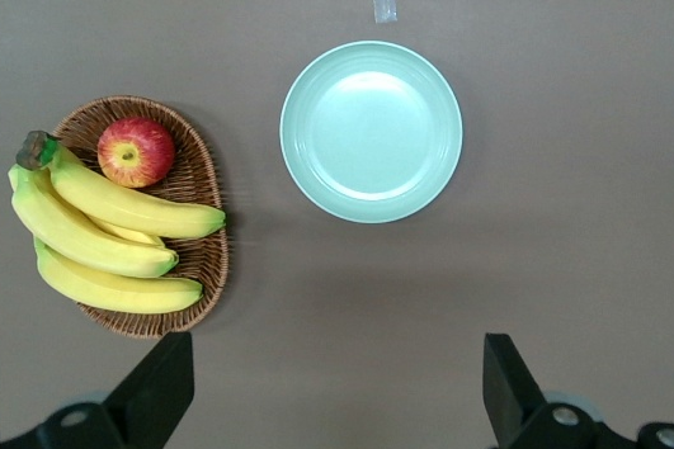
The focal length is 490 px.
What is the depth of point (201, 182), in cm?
56.0
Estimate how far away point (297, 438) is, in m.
0.600
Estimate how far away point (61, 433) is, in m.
0.098
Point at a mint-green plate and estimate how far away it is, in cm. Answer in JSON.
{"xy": [371, 131], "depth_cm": 55.2}
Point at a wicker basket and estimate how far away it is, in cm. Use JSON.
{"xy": [202, 190], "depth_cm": 56.1}
